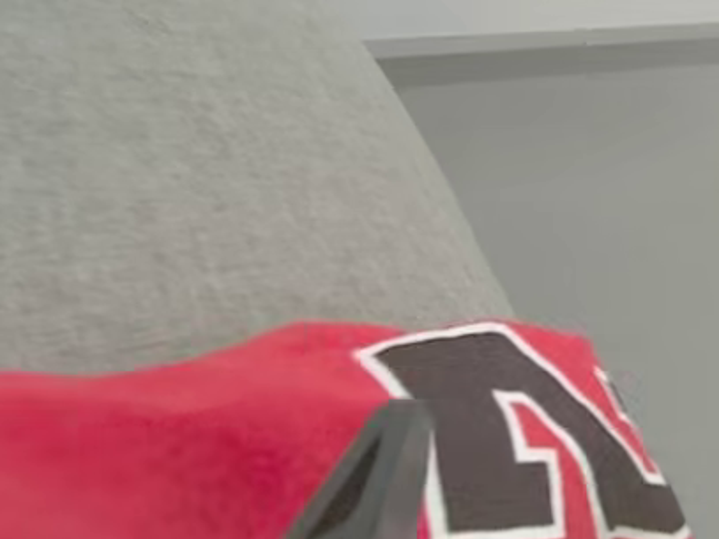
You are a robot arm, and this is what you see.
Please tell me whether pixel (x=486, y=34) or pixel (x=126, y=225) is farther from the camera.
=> pixel (x=486, y=34)
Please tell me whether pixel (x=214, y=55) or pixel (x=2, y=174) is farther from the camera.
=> pixel (x=214, y=55)
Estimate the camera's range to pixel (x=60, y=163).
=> 250 mm
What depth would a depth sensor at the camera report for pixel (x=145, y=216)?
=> 242 mm
